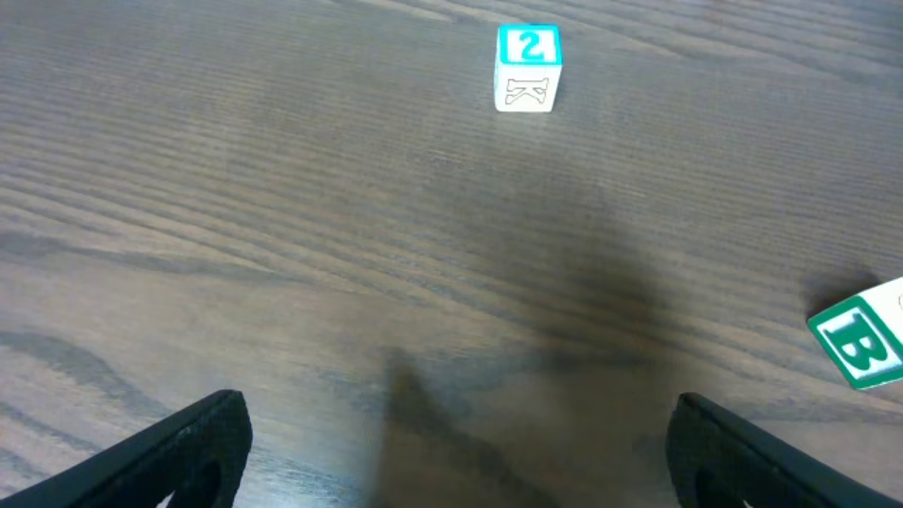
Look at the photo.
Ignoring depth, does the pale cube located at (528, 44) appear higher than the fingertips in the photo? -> Yes.
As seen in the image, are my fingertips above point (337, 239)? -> No.
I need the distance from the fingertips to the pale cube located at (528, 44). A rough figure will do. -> Something like 185 mm.
